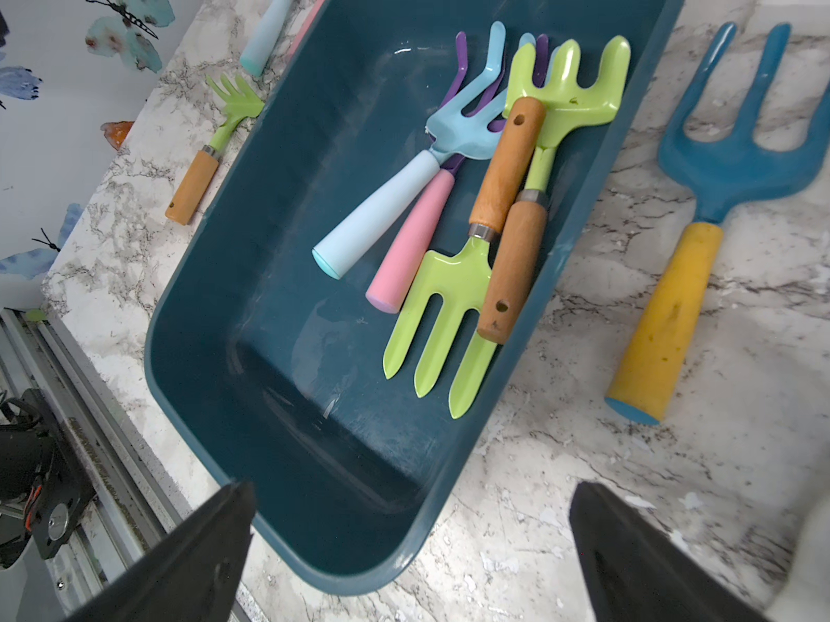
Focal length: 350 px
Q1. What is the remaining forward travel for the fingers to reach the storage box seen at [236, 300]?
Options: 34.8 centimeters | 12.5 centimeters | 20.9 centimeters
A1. 20.9 centimeters

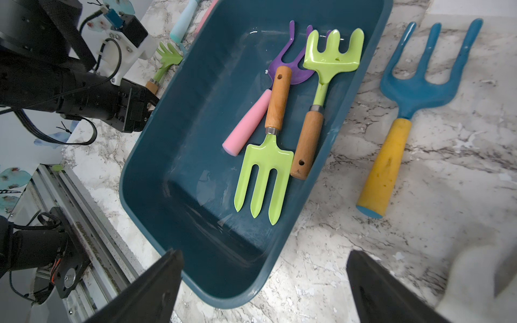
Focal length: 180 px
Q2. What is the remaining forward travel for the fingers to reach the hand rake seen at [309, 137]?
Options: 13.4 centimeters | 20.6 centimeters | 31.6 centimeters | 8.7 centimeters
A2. 13.4 centimeters

